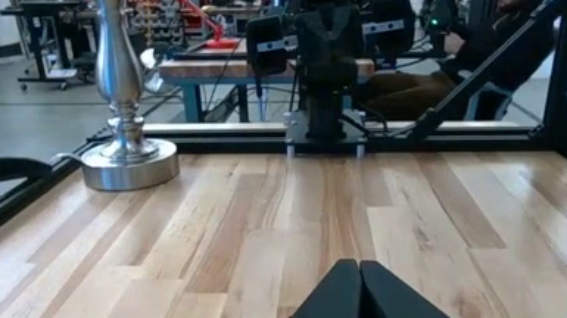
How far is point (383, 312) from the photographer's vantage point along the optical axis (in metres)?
0.077

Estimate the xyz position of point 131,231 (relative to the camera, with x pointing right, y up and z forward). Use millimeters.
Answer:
(-150, -73, 481)

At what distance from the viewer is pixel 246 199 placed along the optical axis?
54.3 cm

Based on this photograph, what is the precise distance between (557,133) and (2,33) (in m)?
5.213

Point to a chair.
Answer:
(491, 102)

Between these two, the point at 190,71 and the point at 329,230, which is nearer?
the point at 329,230

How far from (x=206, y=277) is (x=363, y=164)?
305 millimetres

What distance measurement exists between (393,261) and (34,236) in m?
0.350

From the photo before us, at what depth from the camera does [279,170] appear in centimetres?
62.4

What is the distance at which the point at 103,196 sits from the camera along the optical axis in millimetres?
568

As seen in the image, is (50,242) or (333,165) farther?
(333,165)

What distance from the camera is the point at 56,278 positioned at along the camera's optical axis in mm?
407

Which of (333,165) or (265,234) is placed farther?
(333,165)

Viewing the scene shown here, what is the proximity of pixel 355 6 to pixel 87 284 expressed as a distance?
0.398 metres

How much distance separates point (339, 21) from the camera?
54.7 cm

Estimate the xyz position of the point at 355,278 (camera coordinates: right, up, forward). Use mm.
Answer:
(14, -23, 91)

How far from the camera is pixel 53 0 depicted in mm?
4729

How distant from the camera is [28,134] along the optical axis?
145.00 inches
